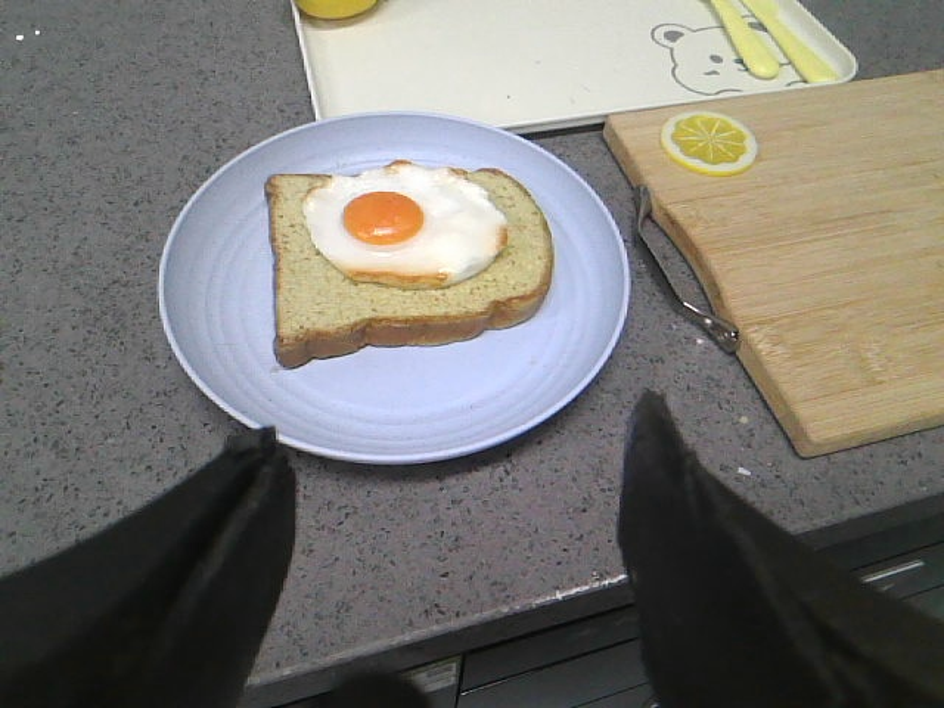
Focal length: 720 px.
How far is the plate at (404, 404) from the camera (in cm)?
33.5
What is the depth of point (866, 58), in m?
0.542
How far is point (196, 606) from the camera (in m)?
0.079
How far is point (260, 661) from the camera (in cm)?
26.4
